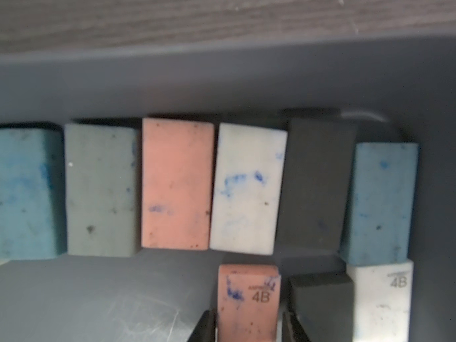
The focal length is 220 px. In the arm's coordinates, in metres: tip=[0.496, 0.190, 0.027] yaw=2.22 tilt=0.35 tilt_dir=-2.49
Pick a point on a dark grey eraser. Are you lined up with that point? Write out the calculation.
Dark grey eraser: at (322, 303)
Going straight down, the gripper lands at: (255, 320)
Offset right in the picture: about 0.027 m
Offset up in the picture: about 0.011 m
Picture right, in the arm's axes = (cos(yaw), sin(yaw)) = (cos(2.22), sin(2.22)) = (-0.605, 0.797)
Picture up, in the arm's axes = (-sin(yaw), cos(yaw)) = (-0.797, -0.605)
Move = offset right * picture right + offset up * picture up = 0.027 * (-0.605, 0.797) + 0.011 * (-0.797, -0.605) = (-0.025, 0.015) m
Target = tip + move = (0.496, 0.190) + (-0.025, 0.015) = (0.471, 0.205) m
Length of the move = sqrt((-0.025)^2 + 0.015^2) = 0.029 m
Lined up (within 0.02 m)? 0.029 >= 0.02, so no
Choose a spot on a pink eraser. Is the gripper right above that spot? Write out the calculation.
Pink eraser: at (246, 334)
Going straight down, the gripper lands at: (255, 320)
Offset right in the picture: about -0.003 m
Offset up in the picture: about 0.002 m
Picture right, in the arm's axes = (cos(yaw), sin(yaw)) = (cos(2.22), sin(2.22)) = (-0.605, 0.797)
Picture up, in the arm's axes = (-sin(yaw), cos(yaw)) = (-0.797, -0.605)
Move = offset right * picture right + offset up * picture up = -0.003 * (-0.605, 0.797) + 0.002 * (-0.797, -0.605) = (0.000, -0.004) m
Target = tip + move = (0.496, 0.190) + (0.000, -0.004) = (0.496, 0.186) m
Length of the move = sqrt(0.000^2 + (-0.004)^2) = 0.004 m
Lined up (within 0.02 m)? 0.004 < 0.02, so yes
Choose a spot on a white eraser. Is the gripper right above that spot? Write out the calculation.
White eraser: at (380, 314)
Going straight down, the gripper lands at: (255, 320)
Offset right in the picture: about 0.052 m
Offset up in the picture: about 0.004 m
Picture right, in the arm's axes = (cos(yaw), sin(yaw)) = (cos(2.22), sin(2.22)) = (-0.605, 0.797)
Picture up, in the arm's axes = (-sin(yaw), cos(yaw)) = (-0.797, -0.605)
Move = offset right * picture right + offset up * picture up = 0.052 * (-0.605, 0.797) + 0.004 * (-0.797, -0.605) = (-0.035, 0.039) m
Target = tip + move = (0.496, 0.190) + (-0.035, 0.039) = (0.461, 0.229) m
Length of the move = sqrt((-0.035)^2 + 0.039^2) = 0.052 m
Lined up (within 0.02 m)? 0.052 >= 0.02, so no
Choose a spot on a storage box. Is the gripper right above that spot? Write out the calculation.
Storage box: at (65, 320)
Going straight down, the gripper lands at: (255, 320)
Offset right in the picture: about -0.082 m
Offset up in the picture: about -0.002 m
Picture right, in the arm's axes = (cos(yaw), sin(yaw)) = (cos(2.22), sin(2.22)) = (-0.605, 0.797)
Picture up, in the arm's axes = (-sin(yaw), cos(yaw)) = (-0.797, -0.605)
Move = offset right * picture right + offset up * picture up = -0.082 * (-0.605, 0.797) + (-0.002) * (-0.797, -0.605) = (0.051, -0.064) m
Target = tip + move = (0.496, 0.190) + (0.051, -0.064) = (0.547, 0.126) m
Length of the move = sqrt(0.051^2 + (-0.064)^2) = 0.082 m
Lined up (within 0.02 m)? 0.082 >= 0.02, so no
